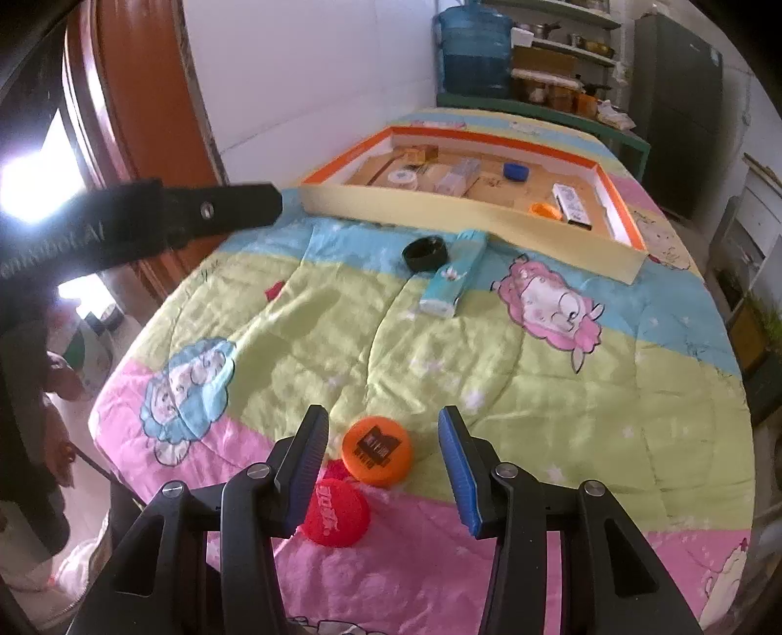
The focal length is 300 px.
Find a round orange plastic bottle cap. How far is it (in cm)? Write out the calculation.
Position in the image: (376, 446)
Opposite edges: (341, 451), (412, 451)
Size in pixels = 412 - 341 = 71 px
Real size ≈ 2.9 cm
Distance from the camera = focal length * real size / size in pixels = 300 * 2.9 / 71 = 12.3 cm
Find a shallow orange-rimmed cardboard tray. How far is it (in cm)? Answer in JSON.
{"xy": [617, 256], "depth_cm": 16.8}
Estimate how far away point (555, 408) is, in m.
0.13
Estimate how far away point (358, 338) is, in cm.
17.0
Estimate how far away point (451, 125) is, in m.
0.48
